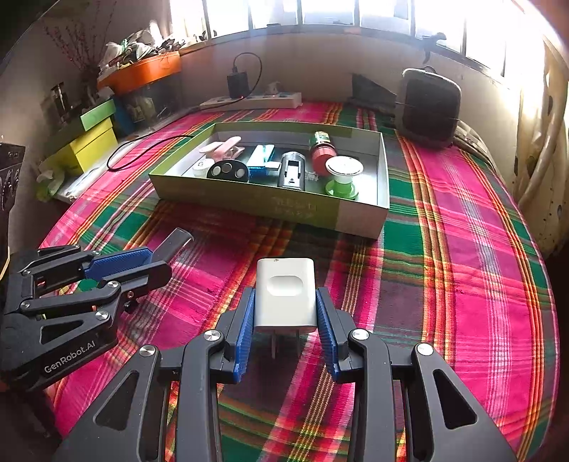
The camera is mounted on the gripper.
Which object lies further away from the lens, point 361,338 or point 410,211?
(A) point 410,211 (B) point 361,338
(A)
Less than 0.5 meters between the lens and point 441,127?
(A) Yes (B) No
(A)
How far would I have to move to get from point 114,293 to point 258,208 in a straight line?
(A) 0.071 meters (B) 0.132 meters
(B)
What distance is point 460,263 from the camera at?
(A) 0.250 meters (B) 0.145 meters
(B)
